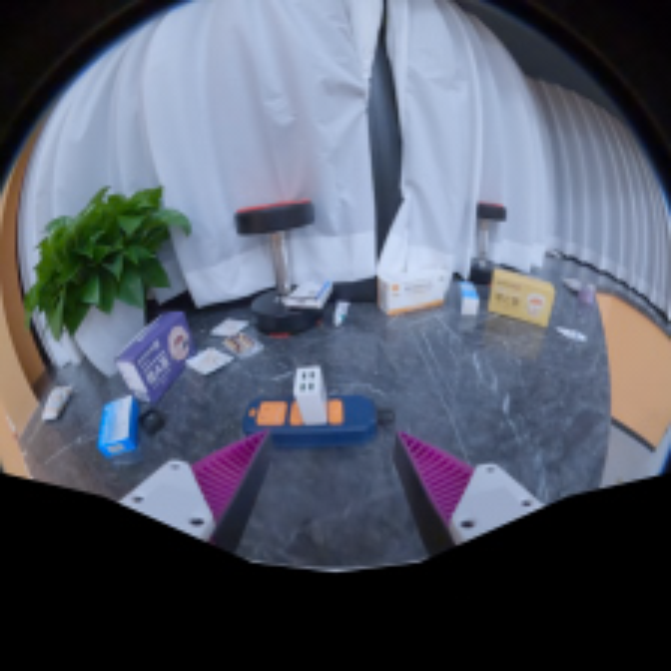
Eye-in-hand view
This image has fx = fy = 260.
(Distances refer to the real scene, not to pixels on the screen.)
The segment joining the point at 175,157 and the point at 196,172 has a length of 6.7 centimeters.
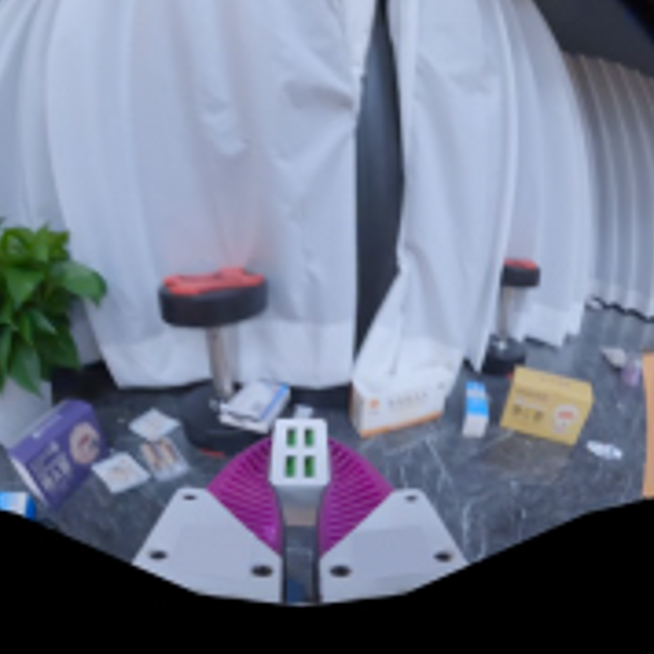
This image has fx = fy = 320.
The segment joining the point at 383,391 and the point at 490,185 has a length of 40.3 centimeters.
